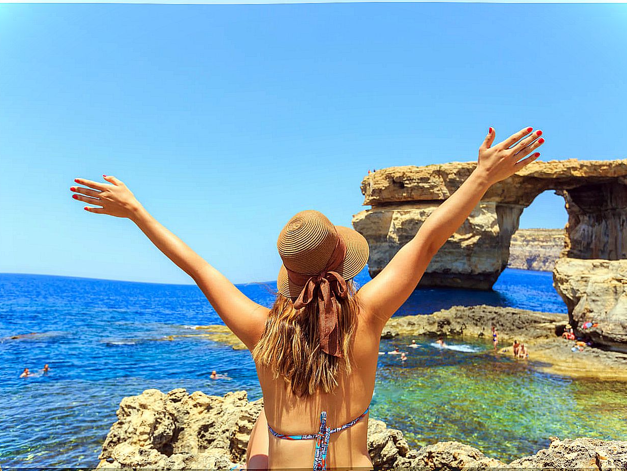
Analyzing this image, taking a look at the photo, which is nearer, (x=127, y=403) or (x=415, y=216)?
(x=127, y=403)

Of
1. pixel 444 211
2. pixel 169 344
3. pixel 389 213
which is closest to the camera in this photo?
pixel 444 211

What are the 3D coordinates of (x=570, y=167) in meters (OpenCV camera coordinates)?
(12.14, -3.21, 20.32)

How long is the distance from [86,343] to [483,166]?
2724 cm

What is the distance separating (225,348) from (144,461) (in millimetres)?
15388

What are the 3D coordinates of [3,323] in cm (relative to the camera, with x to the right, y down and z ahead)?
(-2510, 711, 3474)

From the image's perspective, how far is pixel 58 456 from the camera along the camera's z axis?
23.6ft

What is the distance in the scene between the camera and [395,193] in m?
25.9

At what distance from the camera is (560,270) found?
14678mm

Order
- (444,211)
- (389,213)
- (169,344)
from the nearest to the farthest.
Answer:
1. (444,211)
2. (169,344)
3. (389,213)

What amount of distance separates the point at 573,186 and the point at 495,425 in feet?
61.3

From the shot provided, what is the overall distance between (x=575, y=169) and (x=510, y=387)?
13607 millimetres

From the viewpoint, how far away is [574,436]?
26.0 ft

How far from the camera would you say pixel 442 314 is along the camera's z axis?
1834cm

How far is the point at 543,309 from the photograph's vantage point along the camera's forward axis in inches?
1228

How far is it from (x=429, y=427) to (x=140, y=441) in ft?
20.0

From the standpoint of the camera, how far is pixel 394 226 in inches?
1021

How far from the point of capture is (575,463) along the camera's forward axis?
293 cm

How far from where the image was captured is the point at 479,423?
8513 mm

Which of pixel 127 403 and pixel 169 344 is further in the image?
pixel 169 344

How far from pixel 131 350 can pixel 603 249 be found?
24.1 metres

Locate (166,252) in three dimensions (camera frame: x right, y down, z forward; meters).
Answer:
(-0.58, 0.07, 1.69)
